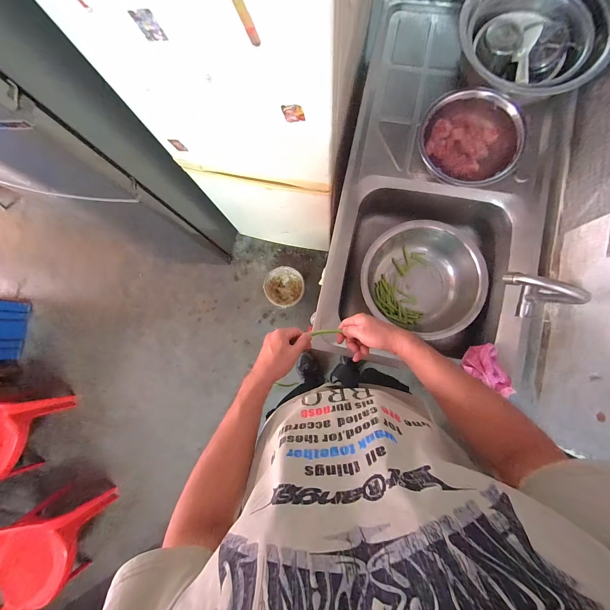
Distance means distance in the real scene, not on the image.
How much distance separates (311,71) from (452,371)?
0.544 m

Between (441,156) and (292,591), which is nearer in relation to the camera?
(292,591)

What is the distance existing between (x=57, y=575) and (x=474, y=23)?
266.5 cm

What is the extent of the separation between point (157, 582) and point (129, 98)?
86.8 cm

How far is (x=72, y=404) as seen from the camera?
5.316 ft

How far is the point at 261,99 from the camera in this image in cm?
51.1

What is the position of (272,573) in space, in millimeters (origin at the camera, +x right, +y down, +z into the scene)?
(-23, 192, 186)

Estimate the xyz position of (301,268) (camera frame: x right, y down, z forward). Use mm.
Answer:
(-24, -225, 1587)

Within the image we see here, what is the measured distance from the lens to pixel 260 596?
6.95 inches

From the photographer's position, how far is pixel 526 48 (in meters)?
0.656

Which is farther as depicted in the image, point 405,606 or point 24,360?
point 24,360

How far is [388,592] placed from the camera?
0.162 m

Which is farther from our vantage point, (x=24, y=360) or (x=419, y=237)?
(x=24, y=360)

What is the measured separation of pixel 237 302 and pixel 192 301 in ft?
0.959

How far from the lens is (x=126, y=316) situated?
166.7cm

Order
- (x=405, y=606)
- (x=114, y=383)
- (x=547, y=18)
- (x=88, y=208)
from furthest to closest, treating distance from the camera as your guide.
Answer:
(x=114, y=383)
(x=88, y=208)
(x=547, y=18)
(x=405, y=606)

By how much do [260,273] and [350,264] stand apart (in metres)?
0.791

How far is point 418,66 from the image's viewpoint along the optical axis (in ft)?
2.417

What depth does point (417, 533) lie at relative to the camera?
186 millimetres

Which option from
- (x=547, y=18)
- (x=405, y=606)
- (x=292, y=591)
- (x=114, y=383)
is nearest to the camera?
(x=405, y=606)

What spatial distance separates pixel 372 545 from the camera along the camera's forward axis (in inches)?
7.56

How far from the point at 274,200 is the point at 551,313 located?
103.3cm

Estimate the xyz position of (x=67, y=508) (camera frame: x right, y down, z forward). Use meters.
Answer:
(-1.524, 1.304, 1.667)
